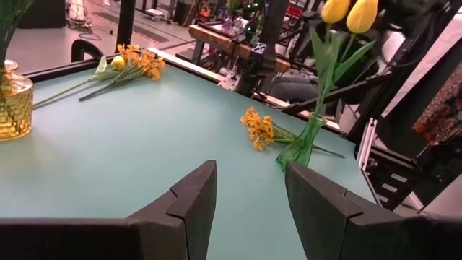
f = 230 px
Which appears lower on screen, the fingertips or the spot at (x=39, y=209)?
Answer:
the spot at (x=39, y=209)
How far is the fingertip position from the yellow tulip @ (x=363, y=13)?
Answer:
13.6 inches
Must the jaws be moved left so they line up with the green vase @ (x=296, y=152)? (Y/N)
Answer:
N
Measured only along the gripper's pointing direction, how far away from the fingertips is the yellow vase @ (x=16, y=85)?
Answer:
8.5 inches
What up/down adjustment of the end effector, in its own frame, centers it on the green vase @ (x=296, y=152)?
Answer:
5.9 inches down
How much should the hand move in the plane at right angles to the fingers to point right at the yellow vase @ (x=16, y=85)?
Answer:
11.8 inches to the left, then 0.3 inches up
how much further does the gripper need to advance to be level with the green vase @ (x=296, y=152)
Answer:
13.7 inches
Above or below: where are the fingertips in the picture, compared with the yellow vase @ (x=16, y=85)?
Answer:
below
